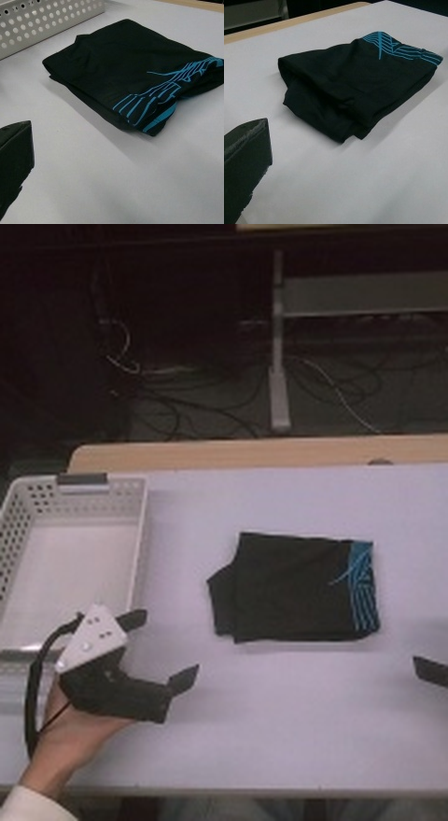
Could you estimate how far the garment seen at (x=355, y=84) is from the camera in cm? 24.4 cm.
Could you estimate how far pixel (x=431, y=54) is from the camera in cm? 28.6 cm.
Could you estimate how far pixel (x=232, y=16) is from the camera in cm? 152.8 cm.
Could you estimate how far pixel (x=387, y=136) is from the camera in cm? 22.2 cm.
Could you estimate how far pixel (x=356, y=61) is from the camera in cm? 30.0 cm.
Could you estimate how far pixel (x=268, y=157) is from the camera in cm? 8.7 cm.
